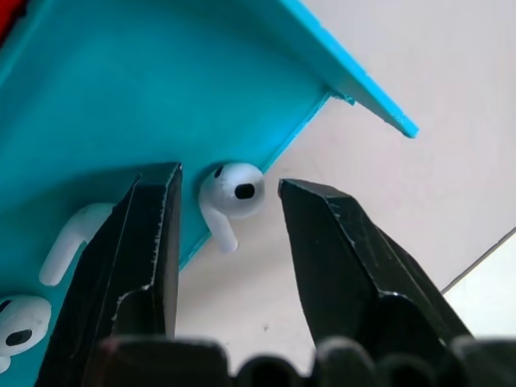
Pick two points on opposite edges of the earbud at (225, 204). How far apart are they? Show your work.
Actual span ≈ 2.1 cm
Edges: (211, 229), (250, 165)
Apparent span = √((250 - 211)² + (229 - 165)²) = 75 px
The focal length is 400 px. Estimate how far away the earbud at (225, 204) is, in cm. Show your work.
Distance = focal length × actual span / apparent span = 400 × 2.1 / 75 = 11.2 cm
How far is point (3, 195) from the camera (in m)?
0.092
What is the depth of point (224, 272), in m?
0.125
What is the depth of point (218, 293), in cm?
12.7
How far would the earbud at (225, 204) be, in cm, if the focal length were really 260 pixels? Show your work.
Distance = focal length × actual span / apparent span = 260 × 2.1 / 75 = 7.3 cm
